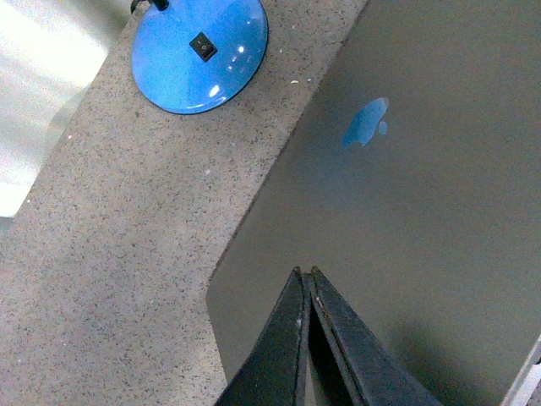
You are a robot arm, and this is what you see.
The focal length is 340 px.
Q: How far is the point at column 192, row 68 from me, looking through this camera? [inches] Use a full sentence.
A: The point at column 192, row 68 appears at a camera distance of 11.7 inches.
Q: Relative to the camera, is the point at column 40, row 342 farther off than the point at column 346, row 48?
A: Yes.
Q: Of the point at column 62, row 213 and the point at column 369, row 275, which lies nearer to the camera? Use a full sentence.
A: Of the point at column 62, row 213 and the point at column 369, row 275, the one in front from the camera's view is the point at column 369, row 275.
